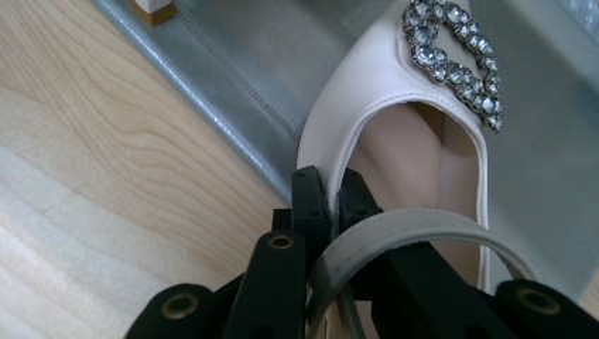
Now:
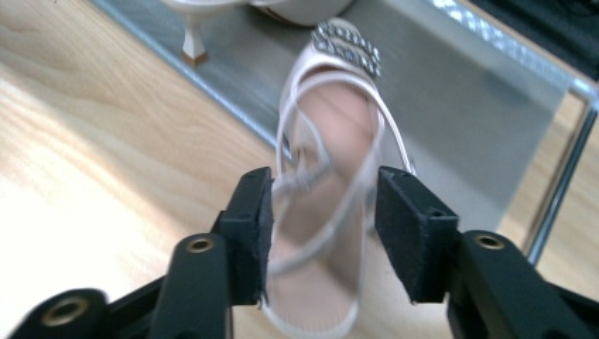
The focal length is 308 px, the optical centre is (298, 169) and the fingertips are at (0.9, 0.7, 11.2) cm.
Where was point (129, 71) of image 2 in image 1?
[34, 19]
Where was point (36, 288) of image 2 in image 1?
out of view
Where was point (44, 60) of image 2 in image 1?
out of view
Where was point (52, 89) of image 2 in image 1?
out of view
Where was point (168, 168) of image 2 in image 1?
[96, 207]
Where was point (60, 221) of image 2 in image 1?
out of view
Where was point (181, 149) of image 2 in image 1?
[120, 173]
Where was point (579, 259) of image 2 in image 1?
out of view
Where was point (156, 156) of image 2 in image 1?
[74, 183]
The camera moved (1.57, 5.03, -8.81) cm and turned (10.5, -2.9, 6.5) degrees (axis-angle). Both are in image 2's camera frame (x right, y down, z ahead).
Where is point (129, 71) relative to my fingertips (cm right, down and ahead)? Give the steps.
Match in image 1: (34, 19)
Lens distortion: small
Corrected for the turn = (34, 19) rotated by (-10.5, 2.9, -6.5) degrees = (63, 114)
Parallax in x = 63 - 129 = -66 px
Pixels from centre = 63 - 298 = -235 px
Depth = (focal length * move right - pixels from centre * move ahead) / parallax = (308 * 1.57 - (-235) * (-8.81)) / (-66) = (483.56 - 2070.35) / (-66) = -1586.79 / (-66) = 24.0 cm
Right of the camera: about -13.3 cm
Down from the camera: about -7.7 cm
Offset = (right, down, depth) - fingertips = (-13.3, -7.7, 24.0) - (0.9, 0.7, 11.2) = (-14.2, -8.4, 12.8) cm
Between the fingers? no
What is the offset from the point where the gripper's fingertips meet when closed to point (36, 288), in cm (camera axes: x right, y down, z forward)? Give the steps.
Match in image 1: out of view, so can't triangulate
Depth by eye: about 17.6 cm
Right of the camera: about -15.2 cm
Down from the camera: about 6.9 cm
Offset = (right, down, depth) - fingertips = (-15.2, 6.9, 17.6) - (0.9, 0.7, 11.2) = (-16.1, 6.2, 6.4) cm
Between the fingers? no
